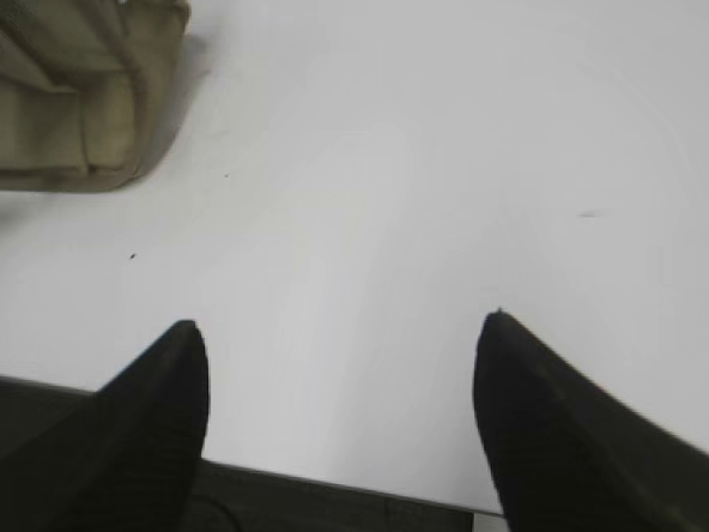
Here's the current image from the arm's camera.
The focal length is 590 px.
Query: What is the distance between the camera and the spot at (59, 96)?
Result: approximately 348 millimetres
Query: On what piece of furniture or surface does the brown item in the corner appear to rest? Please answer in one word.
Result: Table
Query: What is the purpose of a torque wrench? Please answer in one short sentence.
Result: A torque wrench is used to tighten a fastener to a specified torque.
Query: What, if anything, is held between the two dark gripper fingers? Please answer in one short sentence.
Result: The gripper is not holding anything.
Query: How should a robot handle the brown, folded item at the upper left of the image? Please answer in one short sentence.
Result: It should grasp the item gently by an edge or fold to avoid crushing it.
